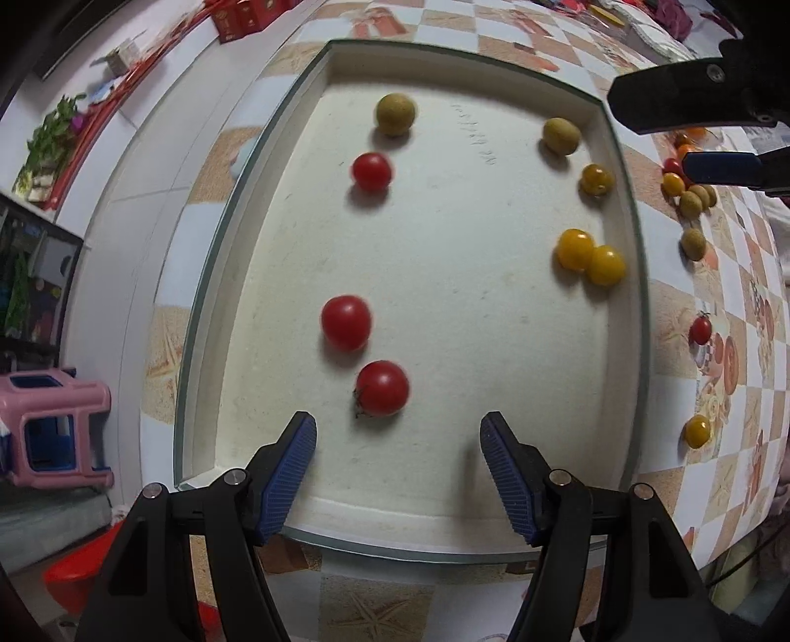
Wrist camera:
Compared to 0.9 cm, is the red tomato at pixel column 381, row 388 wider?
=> yes
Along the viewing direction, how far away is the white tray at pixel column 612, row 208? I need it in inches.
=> 5.7 in
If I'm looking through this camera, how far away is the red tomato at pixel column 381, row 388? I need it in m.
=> 0.119 m
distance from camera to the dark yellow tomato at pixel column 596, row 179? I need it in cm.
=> 14.3 cm
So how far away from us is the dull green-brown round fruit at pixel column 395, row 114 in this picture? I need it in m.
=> 0.137 m
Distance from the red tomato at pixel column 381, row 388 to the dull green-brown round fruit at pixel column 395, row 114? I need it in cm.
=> 14.5 cm
